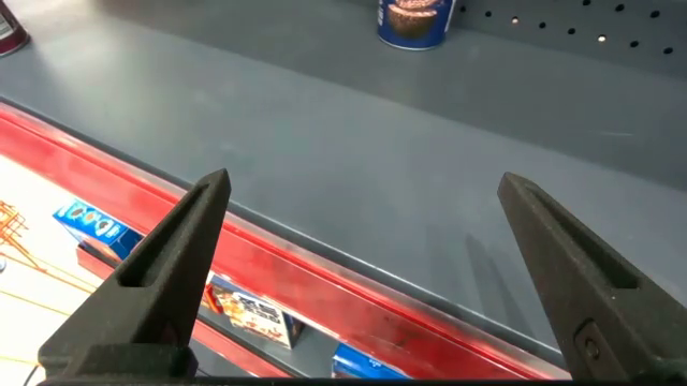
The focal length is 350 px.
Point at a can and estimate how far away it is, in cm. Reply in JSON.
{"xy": [413, 20], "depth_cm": 29.6}
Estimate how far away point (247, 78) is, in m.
0.263
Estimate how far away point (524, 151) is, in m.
0.214
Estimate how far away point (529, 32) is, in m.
0.314
